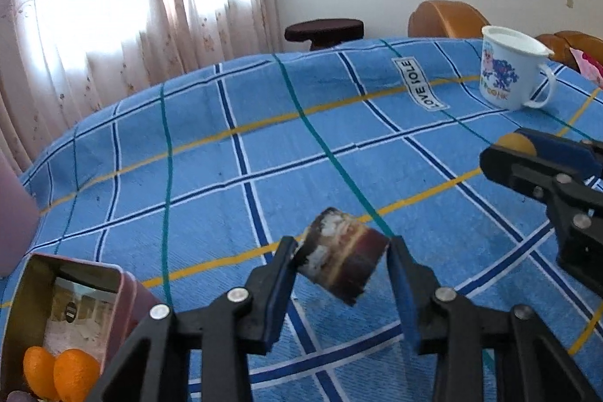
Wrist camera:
[request] If a gradient fades the image to black at its top edge, which of the fruit at x=517, y=142 or the short brown chunk would be dimmed more?
[reply] the fruit
[request] When the short brown chunk is pulled away from the fruit at x=517, y=142, which side of the short brown chunk goes last, left or right?
[reply] right
[request] Drawing a vertical line through the fruit at x=517, y=142, how many of the short brown chunk and the fruit at x=517, y=142 lie strictly to its right in the picture: one or none?
[reply] none
[request] Sweeping sideways from the photo's centre, which direction gets you to the edge without ever passing the blue checked cloth at x=209, y=191, left or right?
[reply] right
